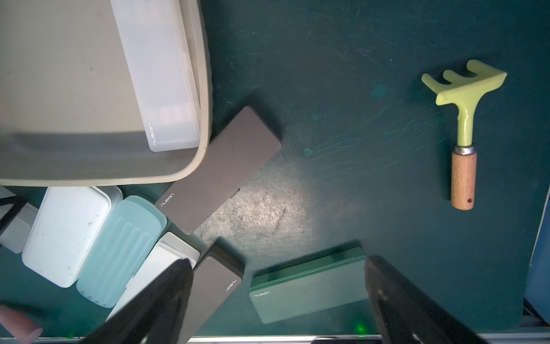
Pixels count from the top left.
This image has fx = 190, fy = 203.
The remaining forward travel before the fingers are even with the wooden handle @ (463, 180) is 15.8 centimeters.
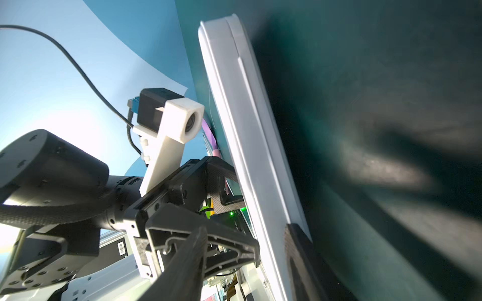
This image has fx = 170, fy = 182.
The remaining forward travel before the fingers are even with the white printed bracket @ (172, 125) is 6.7 centimeters.
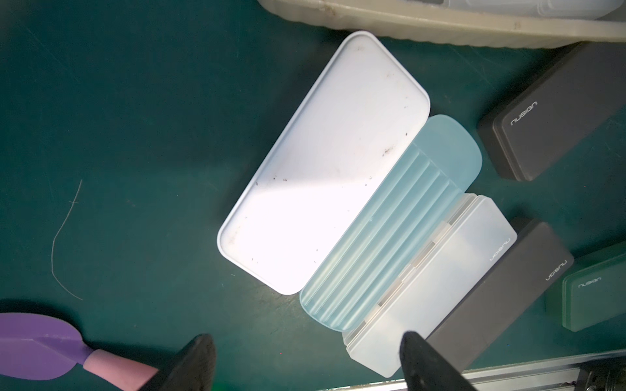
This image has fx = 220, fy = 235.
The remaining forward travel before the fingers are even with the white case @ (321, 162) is 10.9 centimeters.
